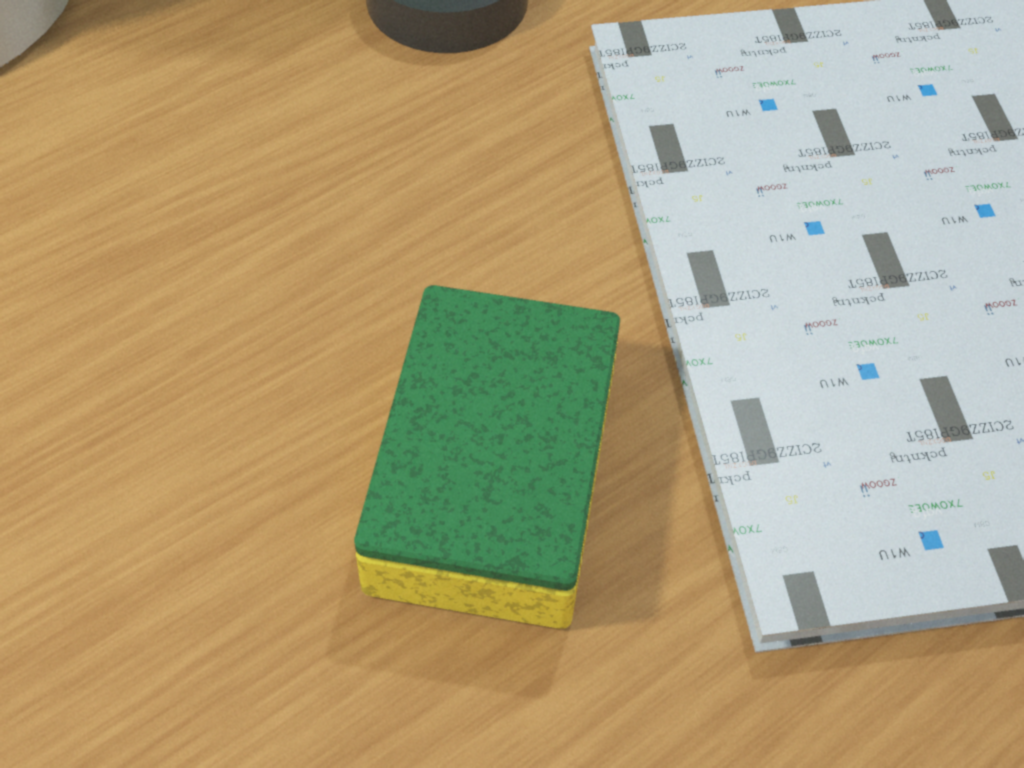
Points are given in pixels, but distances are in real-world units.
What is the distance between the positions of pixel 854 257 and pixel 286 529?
19.8 cm

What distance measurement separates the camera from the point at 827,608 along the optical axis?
364mm

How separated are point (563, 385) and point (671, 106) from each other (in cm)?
14.0

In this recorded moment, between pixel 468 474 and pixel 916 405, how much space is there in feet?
0.45

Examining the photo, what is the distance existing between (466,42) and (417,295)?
0.12 m

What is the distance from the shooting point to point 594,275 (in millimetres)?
445

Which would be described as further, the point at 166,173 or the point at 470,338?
the point at 166,173

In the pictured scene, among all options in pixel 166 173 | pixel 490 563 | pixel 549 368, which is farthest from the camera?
pixel 166 173

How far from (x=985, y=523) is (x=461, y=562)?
0.15 metres

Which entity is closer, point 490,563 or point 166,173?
point 490,563

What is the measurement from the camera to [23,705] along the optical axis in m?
0.36

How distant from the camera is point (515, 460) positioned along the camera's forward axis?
368mm

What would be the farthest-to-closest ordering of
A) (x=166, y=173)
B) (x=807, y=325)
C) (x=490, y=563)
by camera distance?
(x=166, y=173), (x=807, y=325), (x=490, y=563)

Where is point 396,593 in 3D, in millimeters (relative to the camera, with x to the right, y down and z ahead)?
(-31, 57, 370)

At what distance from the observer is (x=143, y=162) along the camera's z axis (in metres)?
0.47

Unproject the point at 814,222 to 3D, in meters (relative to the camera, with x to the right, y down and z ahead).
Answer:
(0.099, -0.053, 0.445)

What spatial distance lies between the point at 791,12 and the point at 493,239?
5.96 inches

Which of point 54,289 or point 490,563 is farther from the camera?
point 54,289

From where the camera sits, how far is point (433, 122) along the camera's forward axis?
0.48 meters

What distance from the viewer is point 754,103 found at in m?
0.48

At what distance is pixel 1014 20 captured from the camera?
50.6cm

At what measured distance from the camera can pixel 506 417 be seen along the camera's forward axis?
1.235ft

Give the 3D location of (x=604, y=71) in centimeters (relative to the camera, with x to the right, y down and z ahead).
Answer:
(3.3, -11.1, 48.6)
